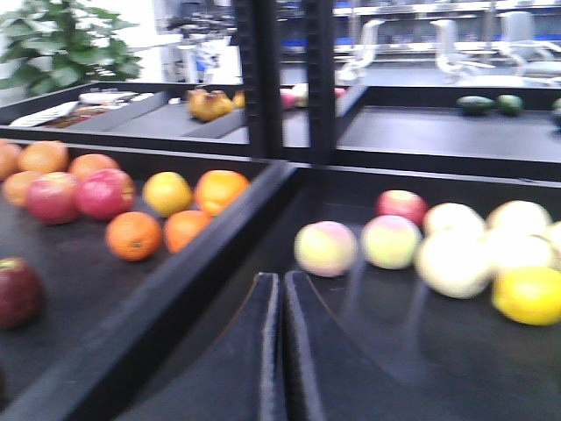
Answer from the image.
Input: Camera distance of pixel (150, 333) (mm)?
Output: Depth: 433 millimeters.
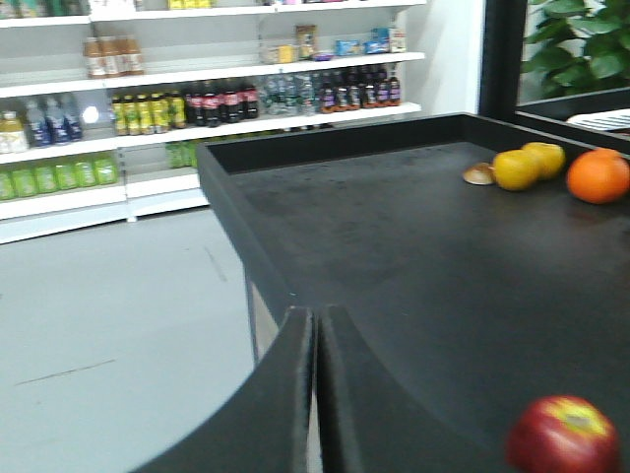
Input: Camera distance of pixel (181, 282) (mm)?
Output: Depth: 2040 millimeters.
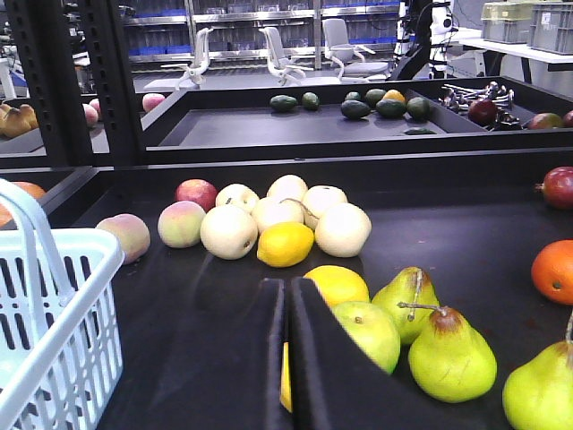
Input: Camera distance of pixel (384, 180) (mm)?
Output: Depth: 891 millimeters.
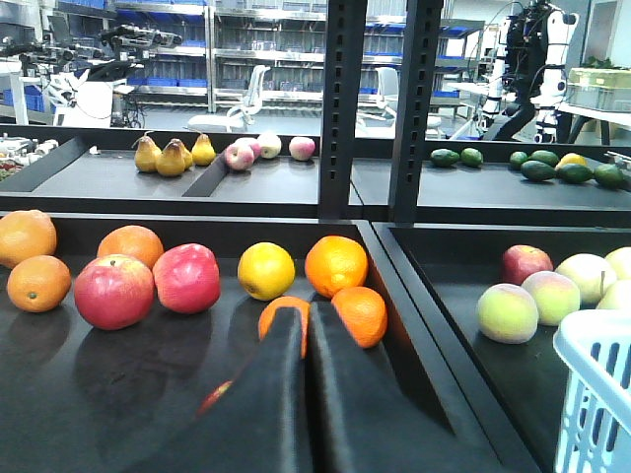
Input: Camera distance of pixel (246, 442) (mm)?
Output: Depth: 64 millimeters.
